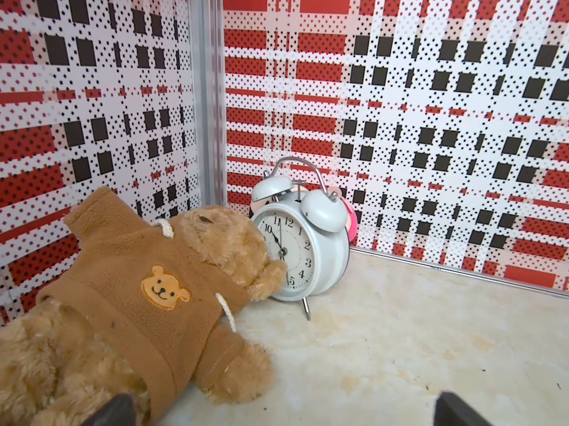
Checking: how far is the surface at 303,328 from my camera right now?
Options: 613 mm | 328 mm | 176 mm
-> 328 mm
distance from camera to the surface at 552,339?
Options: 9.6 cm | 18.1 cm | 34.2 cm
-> 34.2 cm
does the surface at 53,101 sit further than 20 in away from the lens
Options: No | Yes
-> No
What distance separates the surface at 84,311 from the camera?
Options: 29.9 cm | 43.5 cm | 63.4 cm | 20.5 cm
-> 20.5 cm
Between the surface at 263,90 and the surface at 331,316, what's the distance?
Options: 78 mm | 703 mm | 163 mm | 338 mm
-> 338 mm
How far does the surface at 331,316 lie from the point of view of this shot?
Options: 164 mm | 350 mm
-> 350 mm
